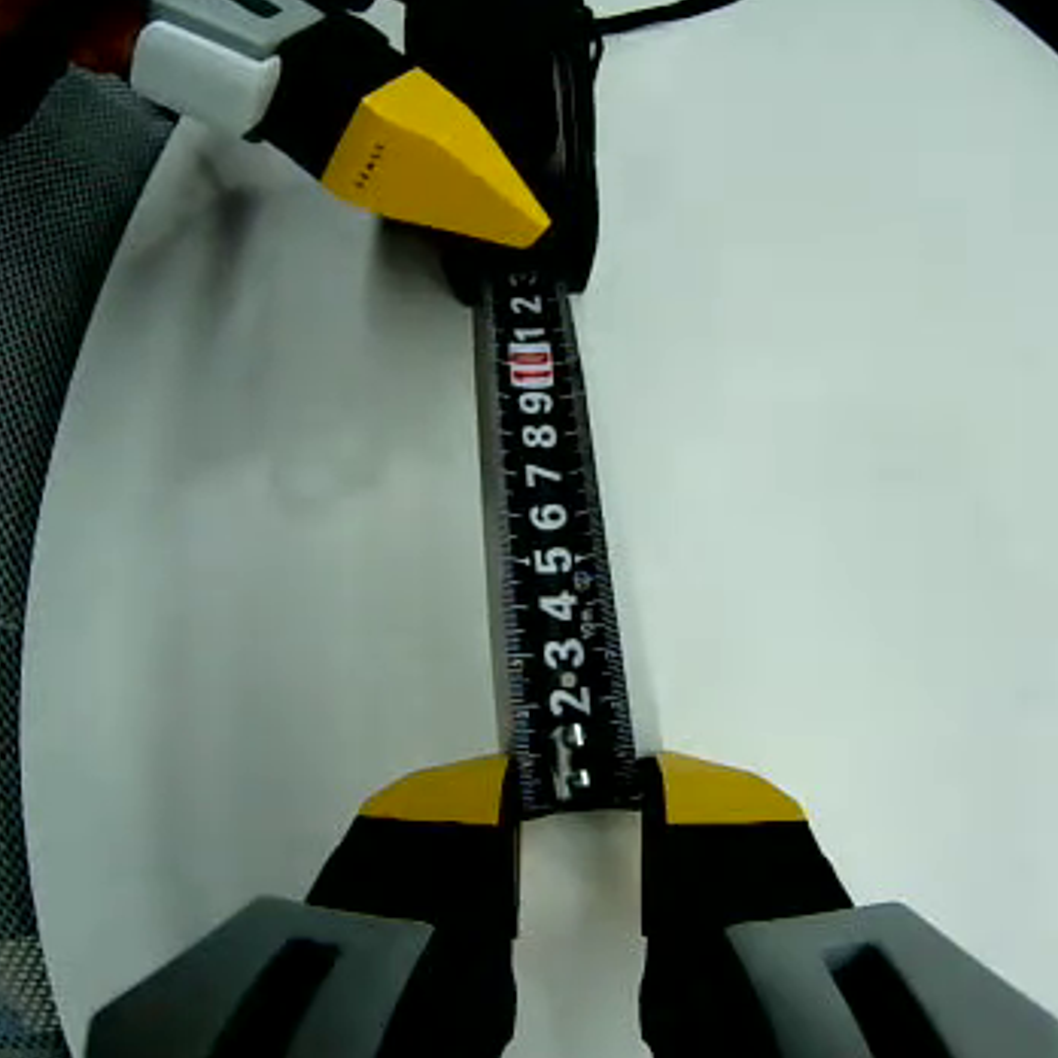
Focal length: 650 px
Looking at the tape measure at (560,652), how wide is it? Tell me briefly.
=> From the image, the width of the tape measure at (560,652) is estimated at 2.2 cm.
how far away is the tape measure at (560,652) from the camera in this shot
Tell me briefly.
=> In this image, the depth of the tape measure at (560,652) is roughly 11.4 cm.
